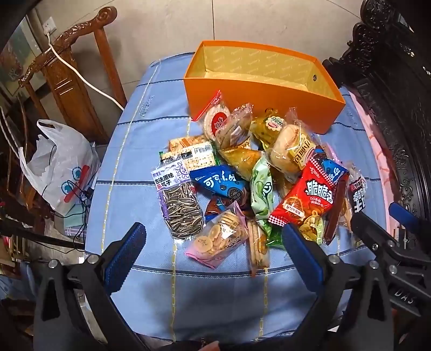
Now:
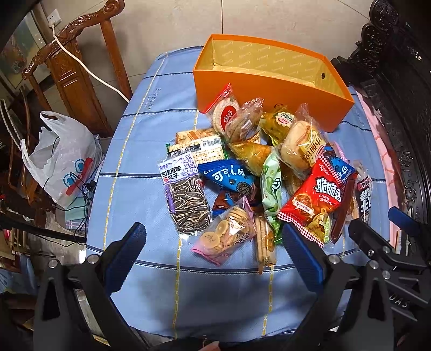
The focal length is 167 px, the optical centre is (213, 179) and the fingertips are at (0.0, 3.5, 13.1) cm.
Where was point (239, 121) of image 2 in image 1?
[229, 127]
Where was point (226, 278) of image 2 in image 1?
[221, 281]
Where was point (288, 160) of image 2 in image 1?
[277, 164]
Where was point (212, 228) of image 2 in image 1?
[205, 232]
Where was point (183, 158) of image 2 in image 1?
[175, 165]
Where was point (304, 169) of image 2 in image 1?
[295, 173]
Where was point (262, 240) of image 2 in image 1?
[255, 244]
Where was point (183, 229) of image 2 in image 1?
[177, 234]
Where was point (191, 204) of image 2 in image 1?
[184, 209]
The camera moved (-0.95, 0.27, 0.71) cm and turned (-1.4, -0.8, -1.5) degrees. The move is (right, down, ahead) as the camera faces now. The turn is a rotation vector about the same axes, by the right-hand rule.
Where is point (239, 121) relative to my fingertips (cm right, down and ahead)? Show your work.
Same point in image 1: (229, 127)
Lens distortion: small
Without the rotation = (229, 127) rotated by (1.4, 0.8, 1.5) degrees = (233, 123)
Disparity in x = 233 - 239 = -6 px, too small to triangulate
Estimated depth ≈ 24.5 cm
Right of the camera ≈ 4.1 cm
Down from the camera ≈ -9.0 cm
Offset = (right, down, depth) - fingertips = (4.1, -9.0, 24.5) - (0.0, 3.5, 13.1) = (4.1, -12.5, 11.4) cm
Between the fingers? no
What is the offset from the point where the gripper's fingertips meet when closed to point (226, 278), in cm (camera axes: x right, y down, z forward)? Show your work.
Same point in image 1: (221, 281)
Lens distortion: too large to triangulate
Estimated depth ≈ 23.8 cm
Right of the camera ≈ 2.2 cm
Down from the camera ≈ 16.2 cm
Offset = (right, down, depth) - fingertips = (2.2, 16.2, 23.8) - (0.0, 3.5, 13.1) = (2.2, 12.7, 10.7) cm
Between the fingers? no
